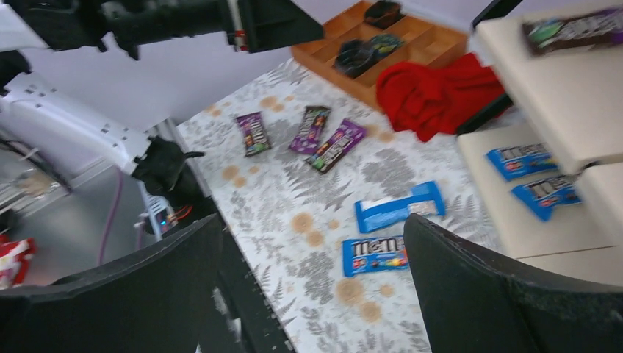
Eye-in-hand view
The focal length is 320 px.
How far does the point at (65,122) lie from the point of view of this shot?

Around 0.481 m

How far does the point at (463,79) lie from the point of view of this shot?

Around 0.605 m

How far does the point at (113,62) lie from the point of view of this shot?

Around 0.702 m

How far does the point at (176,196) lie from the point of view of this shot?

Around 0.611 m

